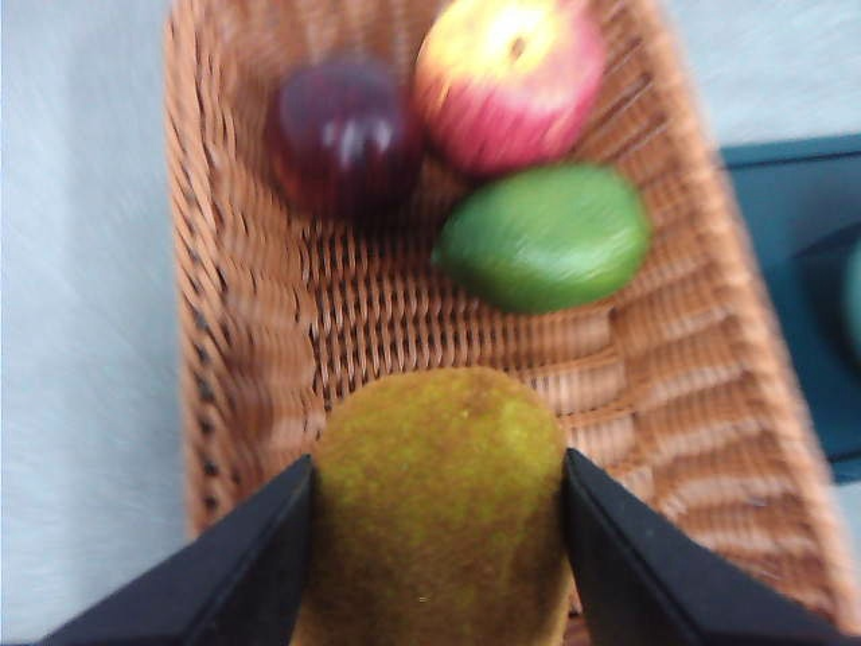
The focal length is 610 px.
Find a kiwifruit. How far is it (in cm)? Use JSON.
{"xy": [437, 505], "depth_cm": 10.1}
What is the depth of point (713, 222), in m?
0.224
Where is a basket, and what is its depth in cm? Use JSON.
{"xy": [673, 390], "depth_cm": 23.5}
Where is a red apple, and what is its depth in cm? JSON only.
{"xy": [511, 81], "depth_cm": 21.5}
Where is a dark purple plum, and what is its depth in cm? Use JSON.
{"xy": [343, 135], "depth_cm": 21.2}
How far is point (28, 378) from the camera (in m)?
0.241
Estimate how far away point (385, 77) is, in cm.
22.0
